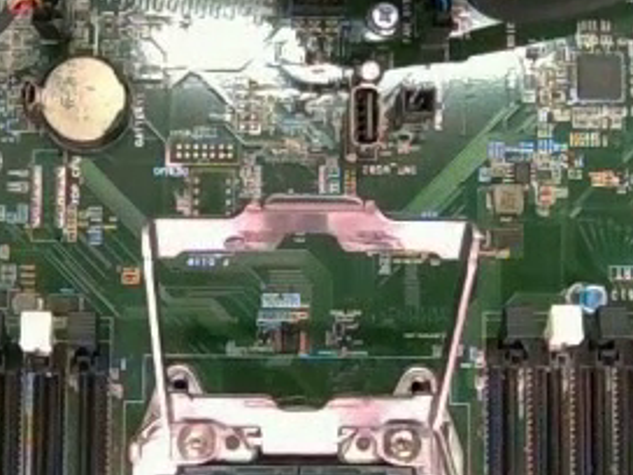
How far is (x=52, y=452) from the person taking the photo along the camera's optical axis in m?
0.205

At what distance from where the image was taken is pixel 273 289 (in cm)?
21.6

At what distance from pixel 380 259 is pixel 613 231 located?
0.185ft

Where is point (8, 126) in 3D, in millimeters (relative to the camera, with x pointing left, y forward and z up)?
(73, 217, 26)

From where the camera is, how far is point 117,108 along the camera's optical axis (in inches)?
8.37

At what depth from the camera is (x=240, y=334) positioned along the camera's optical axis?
0.215 meters

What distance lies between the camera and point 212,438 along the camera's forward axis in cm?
20.5

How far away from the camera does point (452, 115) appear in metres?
0.224

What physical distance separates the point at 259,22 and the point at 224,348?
0.257 ft

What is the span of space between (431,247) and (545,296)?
0.101 ft

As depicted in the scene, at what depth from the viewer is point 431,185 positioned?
0.727 ft

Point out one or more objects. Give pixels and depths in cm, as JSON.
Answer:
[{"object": "cpu cover", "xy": [310, 213], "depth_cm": 21.3}]

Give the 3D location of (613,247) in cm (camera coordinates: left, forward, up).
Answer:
(-7.0, 22.3, -0.3)

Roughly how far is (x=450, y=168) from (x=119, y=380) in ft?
0.303

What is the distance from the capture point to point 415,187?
22.1cm
